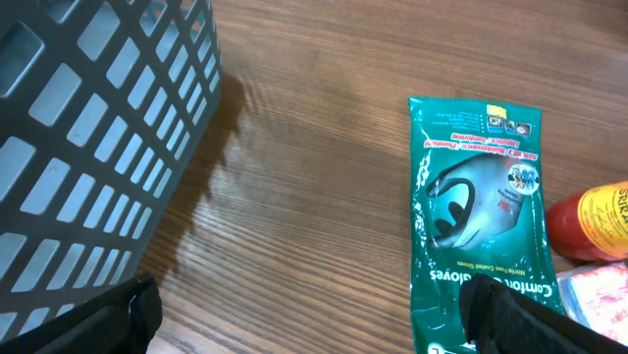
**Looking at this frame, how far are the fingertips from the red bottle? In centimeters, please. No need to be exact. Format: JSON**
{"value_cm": 28}

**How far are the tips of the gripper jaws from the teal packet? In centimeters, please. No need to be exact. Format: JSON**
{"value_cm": 25}

